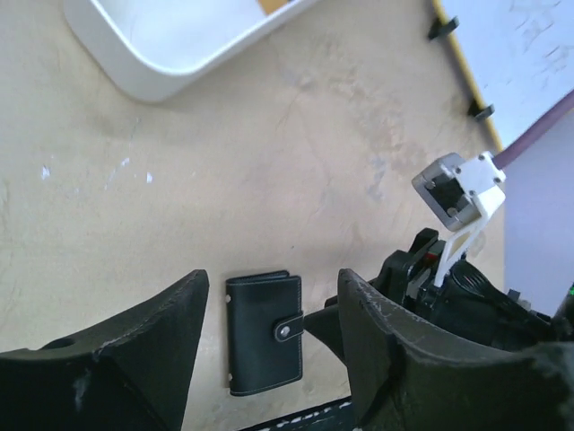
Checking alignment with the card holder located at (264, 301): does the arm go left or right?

My answer: left.

